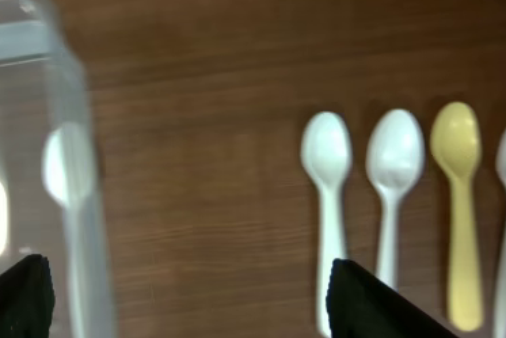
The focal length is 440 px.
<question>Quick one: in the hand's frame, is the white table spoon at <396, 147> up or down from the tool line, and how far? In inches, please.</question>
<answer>Shift 3.2 in down.</answer>
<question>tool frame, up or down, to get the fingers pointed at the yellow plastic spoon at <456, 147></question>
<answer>Move the gripper down.</answer>
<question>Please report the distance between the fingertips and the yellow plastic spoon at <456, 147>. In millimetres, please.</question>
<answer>Something like 296 mm.</answer>
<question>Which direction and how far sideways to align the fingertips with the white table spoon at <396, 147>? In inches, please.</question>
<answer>5.8 in right.</answer>
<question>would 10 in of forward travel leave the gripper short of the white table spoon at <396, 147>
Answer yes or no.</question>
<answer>No.</answer>
